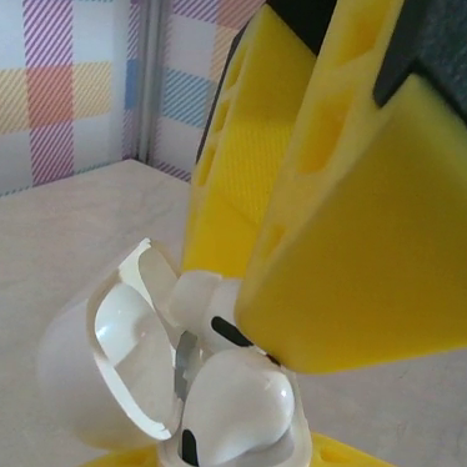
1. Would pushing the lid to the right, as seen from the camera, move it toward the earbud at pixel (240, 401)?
yes
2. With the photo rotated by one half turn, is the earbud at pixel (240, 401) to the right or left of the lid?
left
